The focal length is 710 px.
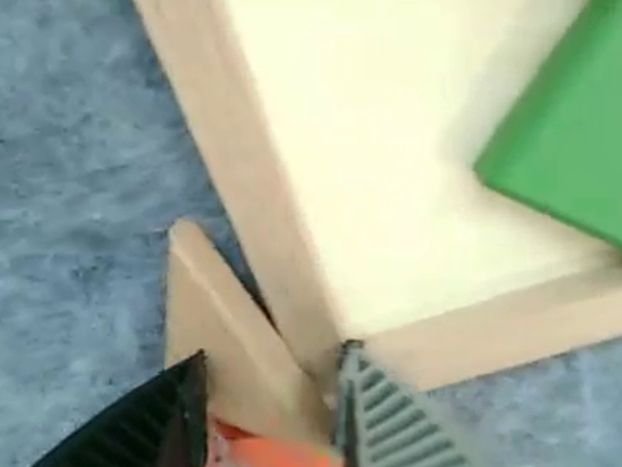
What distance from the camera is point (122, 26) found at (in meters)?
0.098

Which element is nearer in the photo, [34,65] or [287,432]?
[34,65]

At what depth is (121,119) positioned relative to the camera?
104mm

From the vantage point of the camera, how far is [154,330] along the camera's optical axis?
0.122 meters

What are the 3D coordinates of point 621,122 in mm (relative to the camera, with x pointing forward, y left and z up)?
(100, -40, 14)

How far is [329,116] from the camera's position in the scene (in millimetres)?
104

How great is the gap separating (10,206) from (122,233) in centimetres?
1.8

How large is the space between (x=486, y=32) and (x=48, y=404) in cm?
9.7

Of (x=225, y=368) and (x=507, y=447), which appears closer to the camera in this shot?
(x=225, y=368)

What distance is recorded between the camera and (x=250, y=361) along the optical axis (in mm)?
116

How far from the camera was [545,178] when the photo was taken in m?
0.103

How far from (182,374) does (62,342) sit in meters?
0.024

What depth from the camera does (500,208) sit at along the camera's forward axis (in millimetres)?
114

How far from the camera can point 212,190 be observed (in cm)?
11.1

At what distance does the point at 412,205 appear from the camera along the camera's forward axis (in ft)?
0.369

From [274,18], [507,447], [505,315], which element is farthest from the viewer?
[507,447]

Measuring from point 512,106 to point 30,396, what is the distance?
0.313 ft

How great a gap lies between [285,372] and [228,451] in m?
0.023

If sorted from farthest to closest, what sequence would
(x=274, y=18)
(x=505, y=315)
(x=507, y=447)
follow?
(x=507, y=447) > (x=505, y=315) > (x=274, y=18)

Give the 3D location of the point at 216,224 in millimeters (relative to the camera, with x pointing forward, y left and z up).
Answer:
(114, 15, 2)

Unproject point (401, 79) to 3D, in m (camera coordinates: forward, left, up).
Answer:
(0.103, -0.012, 0.021)
